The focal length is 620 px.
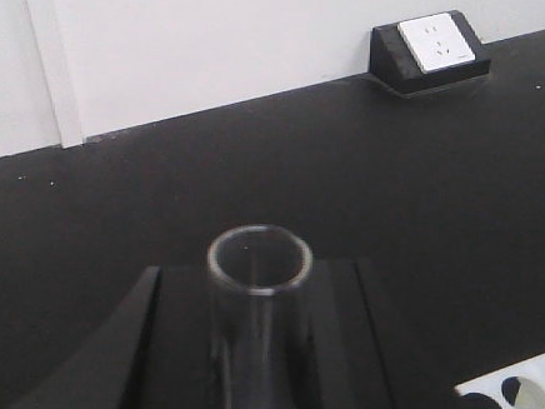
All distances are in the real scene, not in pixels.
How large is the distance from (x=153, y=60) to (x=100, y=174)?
0.160 m

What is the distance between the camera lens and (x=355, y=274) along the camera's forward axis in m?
0.109

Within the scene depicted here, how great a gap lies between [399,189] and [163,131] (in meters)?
0.302

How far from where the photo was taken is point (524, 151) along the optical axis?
717mm

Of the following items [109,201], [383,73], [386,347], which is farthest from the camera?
[383,73]

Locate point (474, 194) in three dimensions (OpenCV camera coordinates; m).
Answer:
(0.211, -0.011, 0.655)

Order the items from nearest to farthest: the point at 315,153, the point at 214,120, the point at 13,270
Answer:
the point at 13,270
the point at 315,153
the point at 214,120

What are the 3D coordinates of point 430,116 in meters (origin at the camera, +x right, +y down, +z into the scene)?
(0.202, -0.112, 0.788)

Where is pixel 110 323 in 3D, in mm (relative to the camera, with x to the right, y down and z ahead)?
(-25, 18, 96)

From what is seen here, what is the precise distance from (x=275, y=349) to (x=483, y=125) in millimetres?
730

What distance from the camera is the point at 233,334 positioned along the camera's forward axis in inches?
3.78

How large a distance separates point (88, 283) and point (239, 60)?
37.5cm

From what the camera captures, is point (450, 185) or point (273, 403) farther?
point (450, 185)

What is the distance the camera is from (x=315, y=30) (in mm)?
825

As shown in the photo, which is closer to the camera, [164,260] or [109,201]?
[164,260]

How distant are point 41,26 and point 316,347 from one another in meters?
0.667

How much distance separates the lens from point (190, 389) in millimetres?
86

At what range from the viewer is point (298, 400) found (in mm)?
95

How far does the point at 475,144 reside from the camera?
732 mm

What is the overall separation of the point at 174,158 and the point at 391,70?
33.4 cm

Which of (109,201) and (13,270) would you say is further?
(109,201)

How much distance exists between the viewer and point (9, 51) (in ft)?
2.189

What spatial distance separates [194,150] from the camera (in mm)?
735
